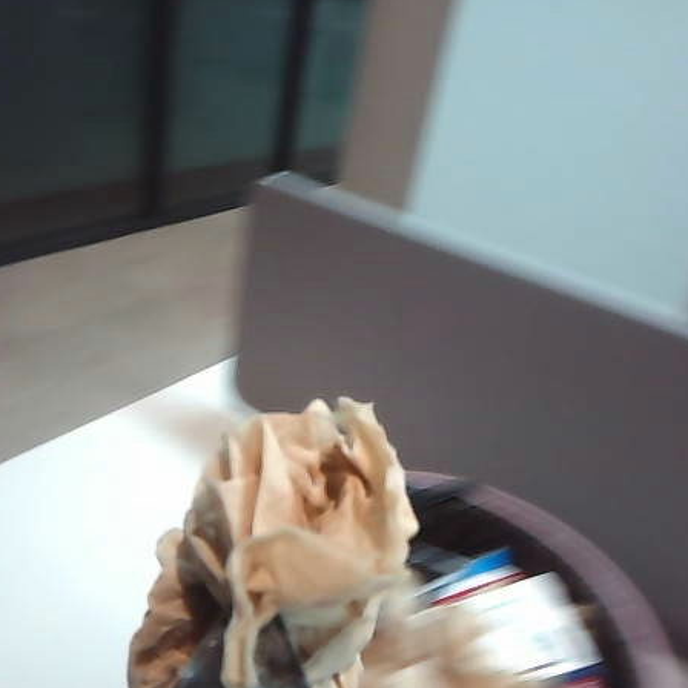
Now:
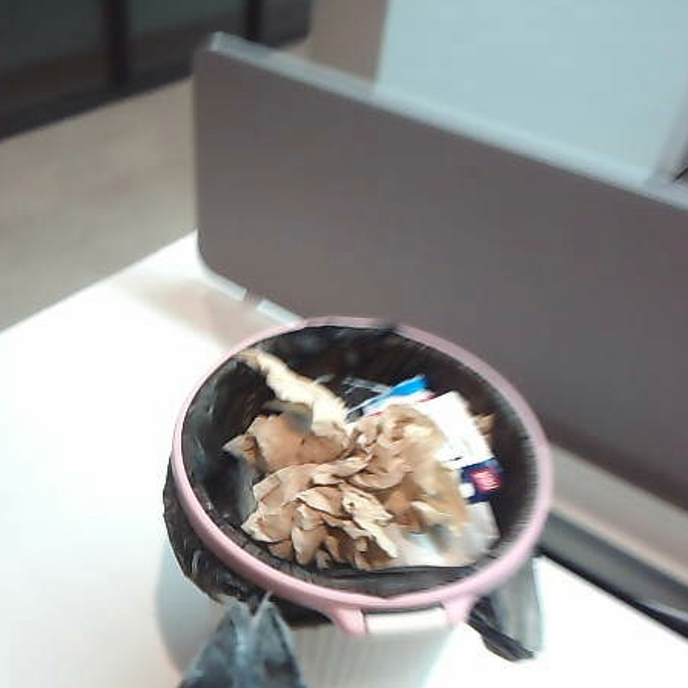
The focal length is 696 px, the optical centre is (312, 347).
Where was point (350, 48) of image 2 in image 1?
[380, 193]
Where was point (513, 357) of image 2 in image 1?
[581, 522]
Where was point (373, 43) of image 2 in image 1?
[404, 190]
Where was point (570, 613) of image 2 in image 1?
out of view
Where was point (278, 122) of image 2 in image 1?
[331, 256]
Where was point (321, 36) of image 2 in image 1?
[351, 180]
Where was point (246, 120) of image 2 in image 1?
[296, 252]
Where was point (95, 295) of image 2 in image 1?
[117, 422]
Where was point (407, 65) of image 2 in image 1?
[436, 211]
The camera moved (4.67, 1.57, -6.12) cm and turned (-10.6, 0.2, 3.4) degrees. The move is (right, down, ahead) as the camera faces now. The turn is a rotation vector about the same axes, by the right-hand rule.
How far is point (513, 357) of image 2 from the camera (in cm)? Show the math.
In image 1: (581, 522)
Lens distortion: small
With the camera's turn undone = (581, 522) rotated by (10.6, -0.2, -3.4) degrees = (577, 374)
Shift in x = 577 - 513 = 64 px
Pixels from centre = 577 - 312 = 265 px
Depth = (focal length × move right - pixels from centre × move ahead) / shift = (696 × 4.67 - 265 × (-6.12)) / 64 = (3250.32 - (-1621.8)) / 64 = 4872.12 / 64 = 76.1 cm
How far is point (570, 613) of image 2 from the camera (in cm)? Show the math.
In image 1: out of view, so can't triangulate
Estimated depth ≈ 67.3 cm
